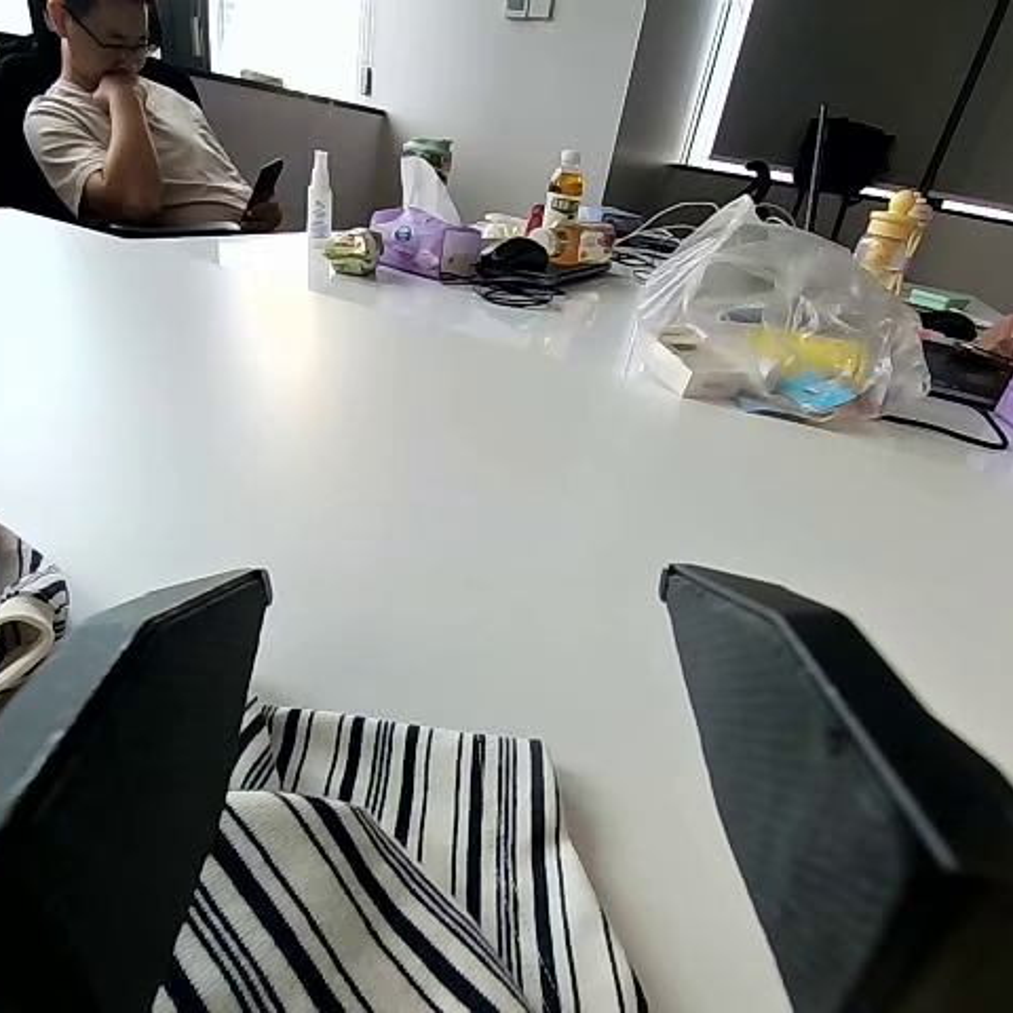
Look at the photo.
camera range to the purple box at pixel (427, 247): 84.2 cm
width of the sleeve at pixel (66, 153) in scene: 10.9 cm
the sleeve at pixel (66, 153) distance from lens: 116.7 cm
